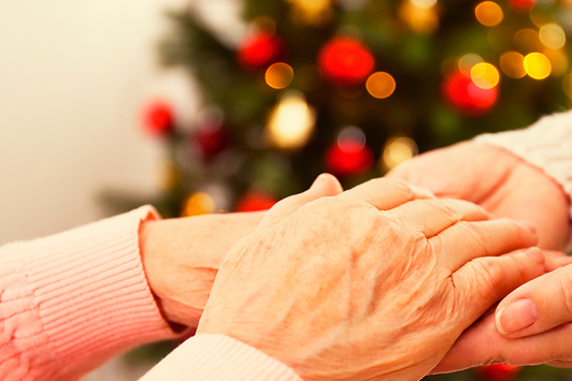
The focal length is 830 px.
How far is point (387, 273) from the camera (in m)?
0.473
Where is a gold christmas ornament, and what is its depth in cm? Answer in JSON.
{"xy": [290, 121], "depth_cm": 87.2}
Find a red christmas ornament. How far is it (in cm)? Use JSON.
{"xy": [345, 61], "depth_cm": 83.9}
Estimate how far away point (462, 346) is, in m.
0.506
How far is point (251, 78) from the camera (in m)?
0.934
